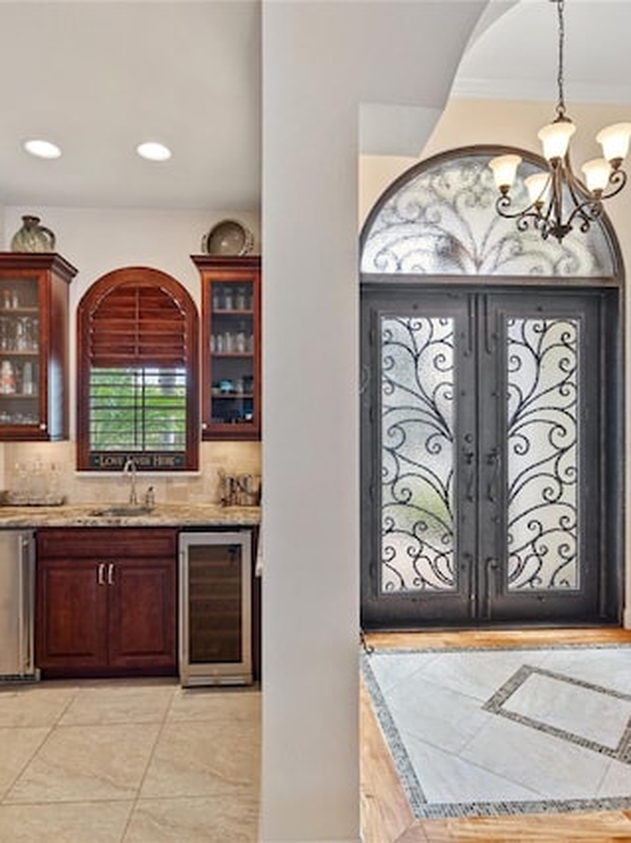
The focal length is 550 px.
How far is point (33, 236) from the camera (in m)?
3.514
